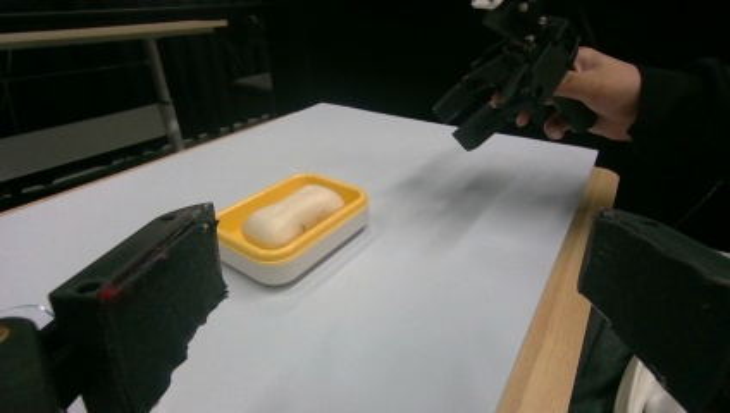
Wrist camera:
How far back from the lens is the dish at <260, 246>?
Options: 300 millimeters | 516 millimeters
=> 300 millimeters
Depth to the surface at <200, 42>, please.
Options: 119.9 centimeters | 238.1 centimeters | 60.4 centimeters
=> 238.1 centimeters
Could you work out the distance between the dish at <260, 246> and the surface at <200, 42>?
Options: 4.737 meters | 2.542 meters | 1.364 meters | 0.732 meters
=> 2.542 meters
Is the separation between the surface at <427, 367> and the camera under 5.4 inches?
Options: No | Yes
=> No
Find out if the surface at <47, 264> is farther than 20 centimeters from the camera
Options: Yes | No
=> Yes
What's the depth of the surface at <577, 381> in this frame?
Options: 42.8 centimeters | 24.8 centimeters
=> 24.8 centimeters
